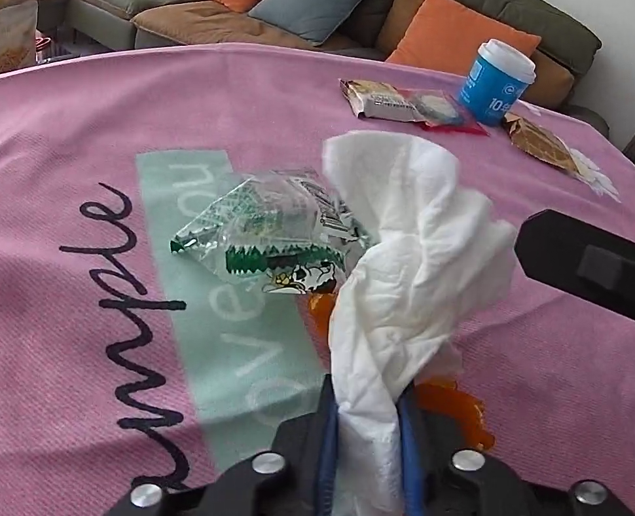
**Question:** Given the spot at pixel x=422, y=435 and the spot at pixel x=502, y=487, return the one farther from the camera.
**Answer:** the spot at pixel x=422, y=435

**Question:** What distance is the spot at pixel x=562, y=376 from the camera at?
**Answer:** 14.6 centimetres

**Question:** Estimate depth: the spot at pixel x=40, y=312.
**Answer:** 10.3 centimetres

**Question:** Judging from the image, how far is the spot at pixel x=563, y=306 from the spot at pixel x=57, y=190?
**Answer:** 24.2 centimetres

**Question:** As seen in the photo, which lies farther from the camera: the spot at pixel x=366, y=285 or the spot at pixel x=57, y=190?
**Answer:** the spot at pixel x=57, y=190

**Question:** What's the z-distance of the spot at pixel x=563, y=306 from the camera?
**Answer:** 17.9 centimetres

